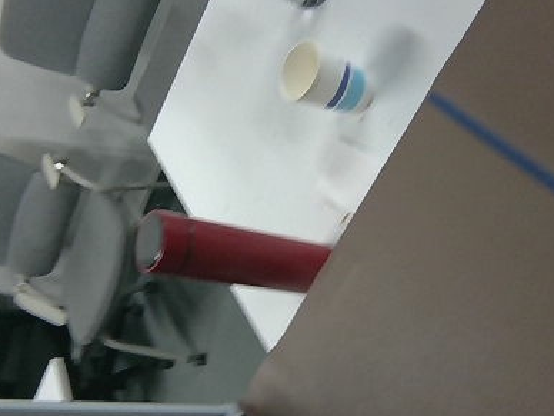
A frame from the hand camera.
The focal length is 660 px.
1. Would the spot at 367,137 be farther from the viewpoint than the spot at 22,415? True or false?
True
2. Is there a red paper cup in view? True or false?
False
3. closer to camera: the paper cup near 324,80 or the spot at 349,256? If something is missing from the image, reply "null".
Pretty sure it's the spot at 349,256.
